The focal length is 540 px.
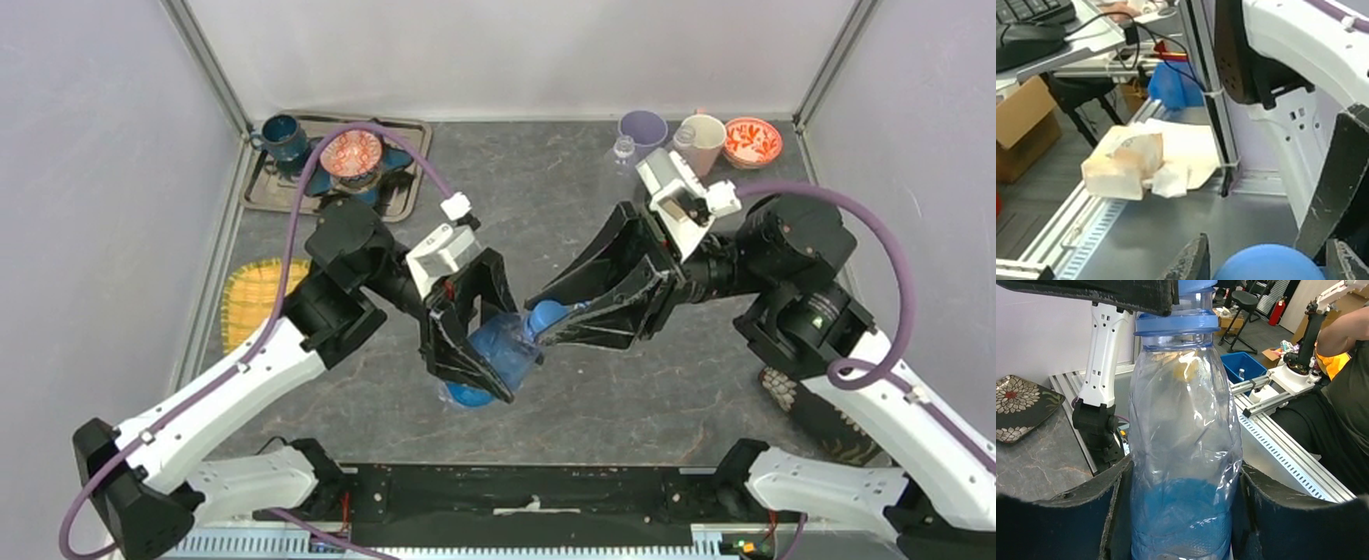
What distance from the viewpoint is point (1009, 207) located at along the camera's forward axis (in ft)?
8.118

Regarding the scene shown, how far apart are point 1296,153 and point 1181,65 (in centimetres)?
60.3

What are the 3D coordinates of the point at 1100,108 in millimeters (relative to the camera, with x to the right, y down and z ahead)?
(-295, -114, 2098)

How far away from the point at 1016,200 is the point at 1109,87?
95.7 cm

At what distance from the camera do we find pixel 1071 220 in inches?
38.43

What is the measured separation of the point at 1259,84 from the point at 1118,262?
18.01 inches

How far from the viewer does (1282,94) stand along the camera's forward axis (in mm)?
522

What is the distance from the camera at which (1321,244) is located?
0.692 feet

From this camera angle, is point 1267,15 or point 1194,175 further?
point 1194,175

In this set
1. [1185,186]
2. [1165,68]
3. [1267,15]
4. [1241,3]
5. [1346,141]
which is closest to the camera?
[1346,141]

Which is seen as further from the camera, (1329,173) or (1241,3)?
(1241,3)

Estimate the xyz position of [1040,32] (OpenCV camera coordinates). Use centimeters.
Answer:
(-15.3, -11.8, 64.3)

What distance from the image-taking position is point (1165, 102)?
1216mm

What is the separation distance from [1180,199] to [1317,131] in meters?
0.448

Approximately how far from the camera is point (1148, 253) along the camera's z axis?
857mm

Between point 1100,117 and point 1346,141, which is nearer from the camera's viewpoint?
point 1346,141

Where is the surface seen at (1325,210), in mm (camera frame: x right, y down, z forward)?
(58, 28, 212)

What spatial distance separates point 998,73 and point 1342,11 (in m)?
0.393

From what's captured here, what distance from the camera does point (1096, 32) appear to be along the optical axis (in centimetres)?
66.2

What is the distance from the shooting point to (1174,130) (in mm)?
1078

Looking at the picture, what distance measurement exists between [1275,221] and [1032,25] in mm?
446

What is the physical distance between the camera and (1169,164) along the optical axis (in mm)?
982

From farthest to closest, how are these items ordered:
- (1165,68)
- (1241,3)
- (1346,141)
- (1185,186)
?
(1165,68)
(1185,186)
(1241,3)
(1346,141)
